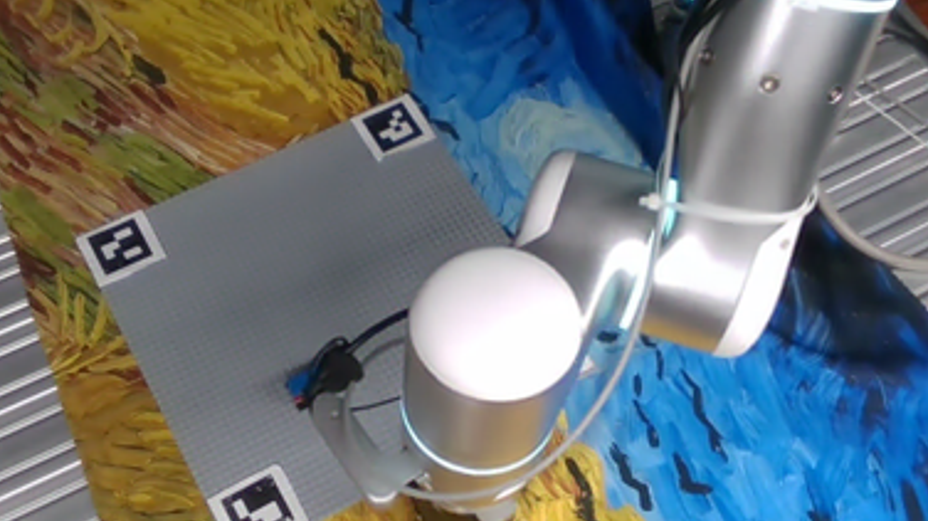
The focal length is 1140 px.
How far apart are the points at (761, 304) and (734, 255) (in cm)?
3.6
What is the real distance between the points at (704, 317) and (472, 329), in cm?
17.6
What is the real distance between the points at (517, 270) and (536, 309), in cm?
2.4
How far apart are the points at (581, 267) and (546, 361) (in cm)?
5.8
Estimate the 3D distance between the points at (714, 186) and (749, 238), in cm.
3.8
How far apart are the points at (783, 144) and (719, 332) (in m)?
0.12
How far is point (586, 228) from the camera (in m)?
0.66
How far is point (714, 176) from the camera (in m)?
0.64
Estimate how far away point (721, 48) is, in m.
0.61
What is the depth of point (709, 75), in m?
0.62
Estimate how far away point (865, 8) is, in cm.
58.2
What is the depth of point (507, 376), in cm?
57.9
